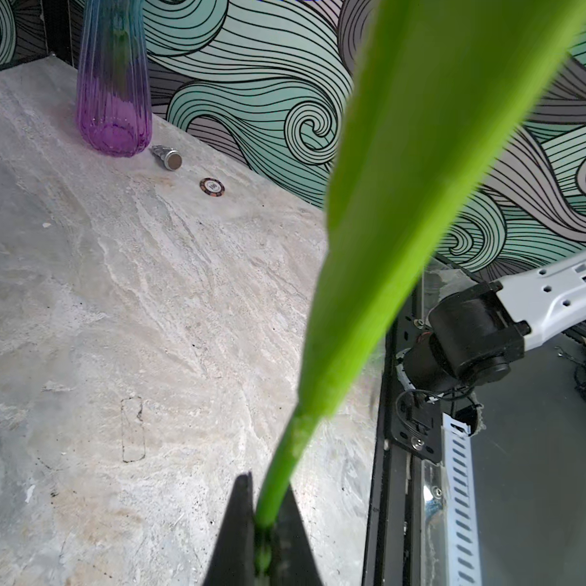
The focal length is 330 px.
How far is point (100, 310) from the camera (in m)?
0.362
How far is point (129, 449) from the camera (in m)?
0.298
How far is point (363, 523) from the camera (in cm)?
33.2
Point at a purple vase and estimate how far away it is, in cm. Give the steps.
Pixel: (113, 100)
Opposite edges: (77, 78), (147, 78)
Size in pixels = 147 − 77 = 70 px
True size ≈ 9.2 cm
Distance from the camera = focal length × true size ÷ size in pixels = 330 × 9.2 ÷ 70 = 43.4 cm
